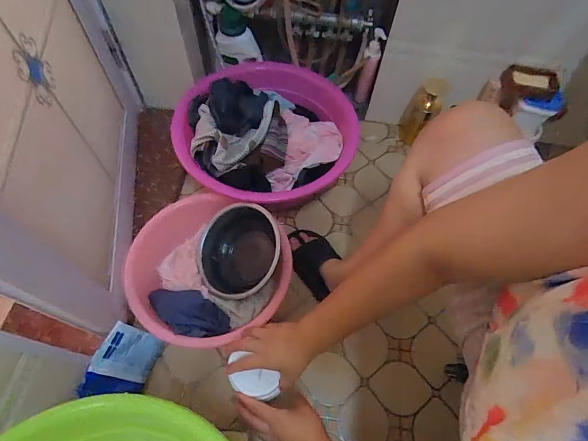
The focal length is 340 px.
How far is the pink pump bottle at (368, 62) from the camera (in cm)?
94.9
